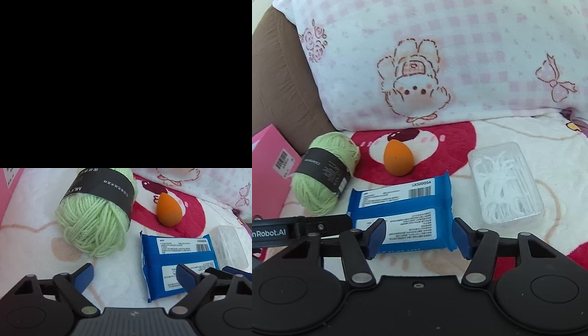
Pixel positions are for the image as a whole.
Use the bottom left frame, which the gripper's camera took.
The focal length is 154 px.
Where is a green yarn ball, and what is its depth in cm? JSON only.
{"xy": [95, 207], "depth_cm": 12.6}
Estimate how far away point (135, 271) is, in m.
0.173
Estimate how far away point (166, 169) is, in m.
0.264
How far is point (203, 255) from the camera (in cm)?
19.8
